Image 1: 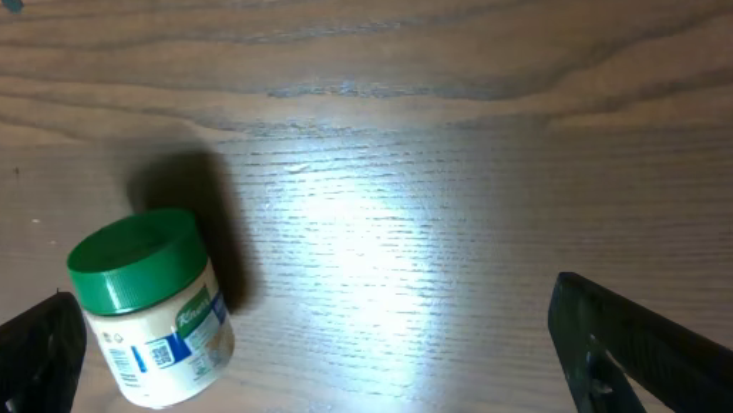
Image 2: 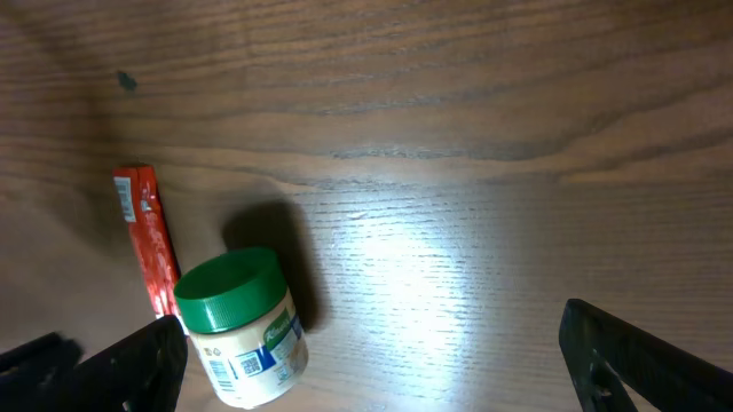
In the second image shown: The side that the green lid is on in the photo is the left.
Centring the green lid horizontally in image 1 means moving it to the right.
